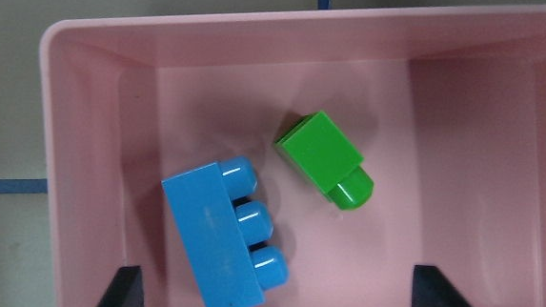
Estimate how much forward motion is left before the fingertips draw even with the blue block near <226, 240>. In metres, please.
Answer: 0.118 m
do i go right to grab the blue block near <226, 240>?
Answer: nope
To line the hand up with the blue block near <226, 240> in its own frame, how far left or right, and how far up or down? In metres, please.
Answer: left: 0.026 m and down: 0.037 m
